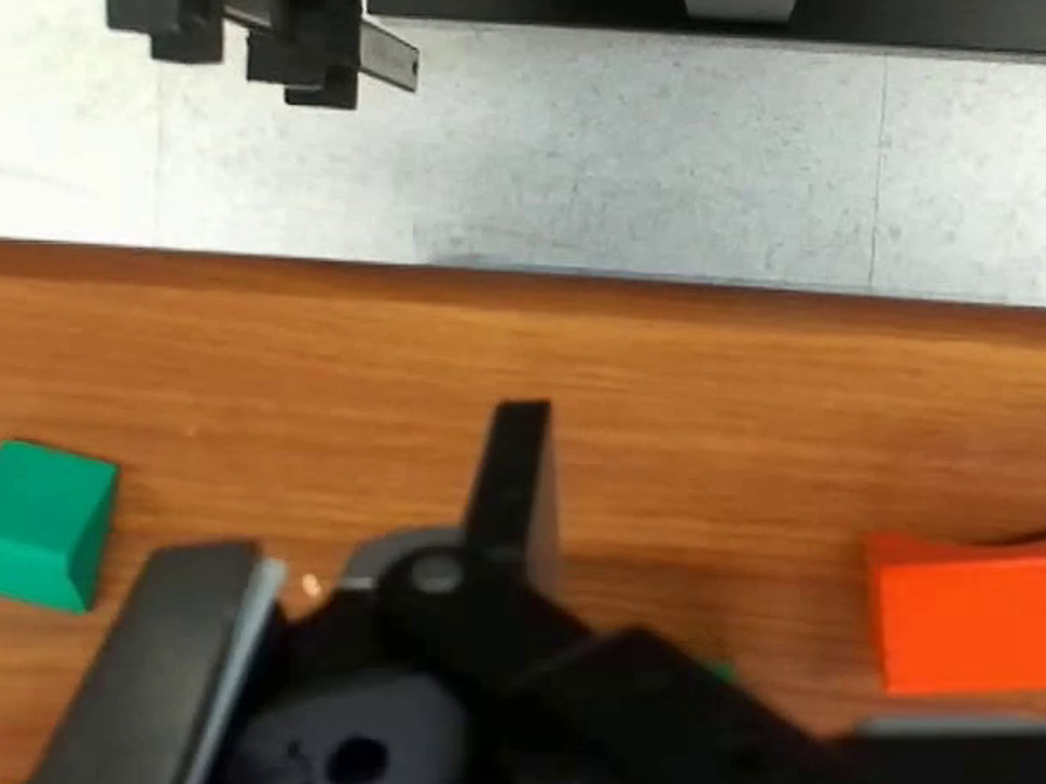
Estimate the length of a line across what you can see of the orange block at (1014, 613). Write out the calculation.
True span ~ 3.4 cm
Endpoints: (1010, 544), (1020, 690)
Span in the image = sqrt((1020 - 1010)**2 + (690 - 544)**2) = 146 px
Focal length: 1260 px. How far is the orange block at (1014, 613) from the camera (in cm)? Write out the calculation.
Distance from the camera = focal length * true span / span in the image = 1260 * 3.4 / 146 = 29.3 cm
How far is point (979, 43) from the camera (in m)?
1.040
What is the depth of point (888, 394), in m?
0.314
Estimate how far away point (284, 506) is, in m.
0.322
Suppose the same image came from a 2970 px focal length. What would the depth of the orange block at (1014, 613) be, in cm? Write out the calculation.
Distance from the camera = focal length * true span / span in the image = 2970 * 3.4 / 146 = 69.2 cm
